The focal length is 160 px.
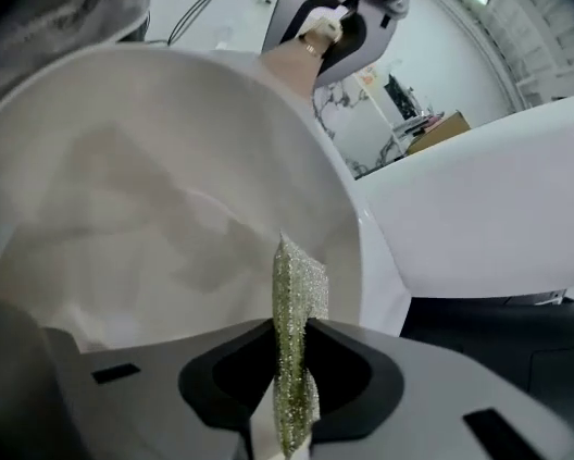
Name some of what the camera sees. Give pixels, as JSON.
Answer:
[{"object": "scrubber", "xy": [297, 288]}, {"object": "pan", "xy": [137, 202]}]

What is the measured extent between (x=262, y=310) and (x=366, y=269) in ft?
0.469

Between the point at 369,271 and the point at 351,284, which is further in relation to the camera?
the point at 369,271

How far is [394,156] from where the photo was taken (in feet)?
1.381

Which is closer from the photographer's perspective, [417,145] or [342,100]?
[342,100]

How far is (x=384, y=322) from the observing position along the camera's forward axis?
7.75 inches

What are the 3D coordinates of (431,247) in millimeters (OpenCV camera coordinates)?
(234, 25, 215)

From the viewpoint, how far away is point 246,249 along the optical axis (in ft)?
0.532

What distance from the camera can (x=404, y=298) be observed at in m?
0.231

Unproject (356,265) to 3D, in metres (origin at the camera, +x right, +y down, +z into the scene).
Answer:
(0.064, 0.033, 0.142)

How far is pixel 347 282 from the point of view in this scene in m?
0.145

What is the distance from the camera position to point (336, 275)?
0.494ft

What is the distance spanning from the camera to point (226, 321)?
0.446 ft

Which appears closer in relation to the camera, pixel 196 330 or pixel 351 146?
pixel 196 330

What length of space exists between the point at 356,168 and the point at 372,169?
0.059 meters

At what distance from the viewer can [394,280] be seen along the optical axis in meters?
0.230

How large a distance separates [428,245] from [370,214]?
12.1 cm

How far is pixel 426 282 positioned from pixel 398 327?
0.113 metres
